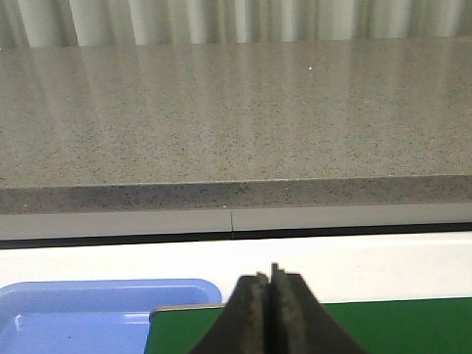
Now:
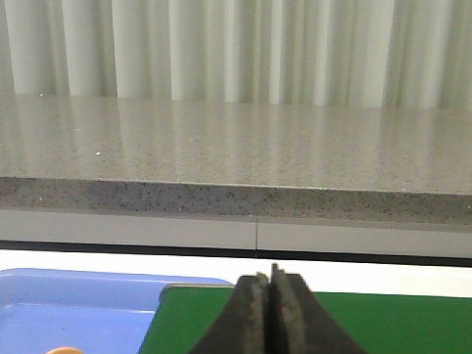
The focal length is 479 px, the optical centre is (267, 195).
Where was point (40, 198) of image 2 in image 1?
[25, 205]
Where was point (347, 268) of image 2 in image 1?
[314, 245]
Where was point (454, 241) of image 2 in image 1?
[410, 212]
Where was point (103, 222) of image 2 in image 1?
[88, 220]
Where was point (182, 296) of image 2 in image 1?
[168, 322]
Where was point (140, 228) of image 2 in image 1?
[123, 222]
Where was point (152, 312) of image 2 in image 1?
[144, 313]
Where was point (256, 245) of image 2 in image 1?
[232, 227]
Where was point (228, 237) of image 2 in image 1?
[205, 224]
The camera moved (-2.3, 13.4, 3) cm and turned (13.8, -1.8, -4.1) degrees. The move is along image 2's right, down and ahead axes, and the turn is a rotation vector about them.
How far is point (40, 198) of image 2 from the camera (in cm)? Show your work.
Same point in image 1: (25, 205)
Lens distortion: small
Corrected for the turn = (25, 205) rotated by (-13.8, 1.8, 4.1) degrees = (32, 305)
Shift in y = 305 - 198 = 107 px
Pixels from centre = 305 - 195 = 110 px
Depth = (focal length * move down - pixels from centre * move ahead) / shift = (479 * 13.4 - 110 * 3) / 107 = (6418.6 - 330) / 107 = 6088.6 / 107 = 56.9 cm
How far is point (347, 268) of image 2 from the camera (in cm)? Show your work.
Same point in image 1: (314, 245)
Lens distortion: small
Corrected for the turn = (314, 245) rotated by (-13.8, 1.8, 4.1) degrees = (324, 371)
Shift in y = 371 - 268 = 103 px
Pixels from centre = 371 - 195 = 176 px
Depth = (focal length * move down - pixels from centre * move ahead) / shift = (479 * 13.4 - 176 * 3) / 103 = (6418.6 - 528) / 103 = 5890.6 / 103 = 57.2 cm
